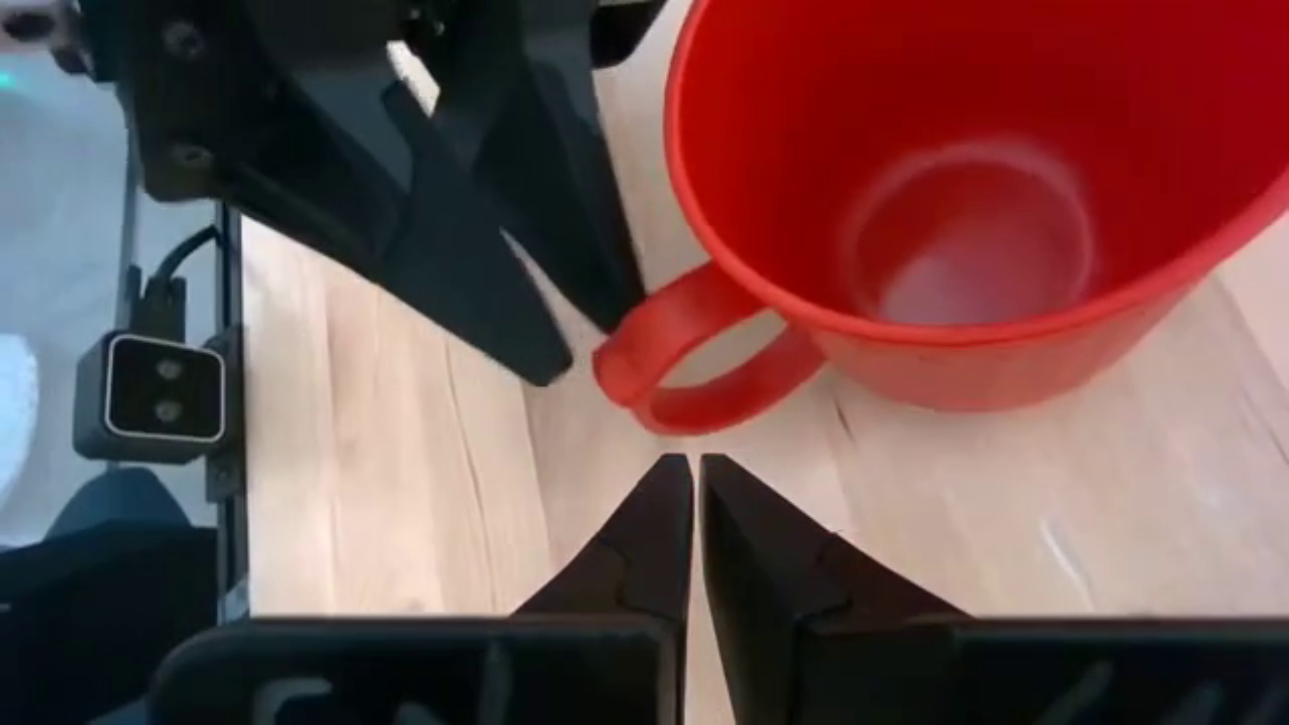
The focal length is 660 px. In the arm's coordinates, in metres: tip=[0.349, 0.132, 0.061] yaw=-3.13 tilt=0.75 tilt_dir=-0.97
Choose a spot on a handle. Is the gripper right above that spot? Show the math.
Handle: at (699, 305)
Where the gripper would land: (809, 497)
Error right in the picture ~ 0.001 m
Error up in the picture ~ 0.029 m
Picture right, in the arm's axes = (cos(yaw), sin(yaw)) = (cos(-3.13), sin(-3.13)) = (-1.000, -0.012)
Picture up, in the arm's axes = (-sin(yaw), cos(yaw)) = (0.012, -1.000)
Move = error right * picture right + error up * picture up = 0.001 * (-1.000, -0.012) + 0.029 * (0.012, -1.000) = (-0.001, -0.029) m
Goal = tip + move = (0.349, 0.132) + (-0.001, -0.029) = (0.348, 0.103) m
Length of the move = sqrt((-0.001)**2 + (-0.029)**2) = 0.029 m
Lined up (within 0.02 m)? 0.029 >= 0.02, so no
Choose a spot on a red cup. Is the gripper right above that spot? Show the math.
Red cup: at (973, 172)
Where the gripper would land: (809, 497)
Error right in the picture ~ 0.048 m
Error up in the picture ~ 0.077 m
Picture right, in the arm's axes = (cos(yaw), sin(yaw)) = (cos(-3.13), sin(-3.13)) = (-1.000, -0.012)
Picture up, in the arm's axes = (-sin(yaw), cos(yaw)) = (0.012, -1.000)
Move = error right * picture right + error up * picture up = 0.048 * (-1.000, -0.012) + 0.077 * (0.012, -1.000) = (-0.047, -0.078) m
Goal = tip + move = (0.349, 0.132) + (-0.047, -0.078) = (0.302, 0.054) m
Length of the move = sqrt((-0.047)**2 + (-0.078)**2) = 0.091 m
Lined up (within 0.02 m)? 0.091 >= 0.02, so no
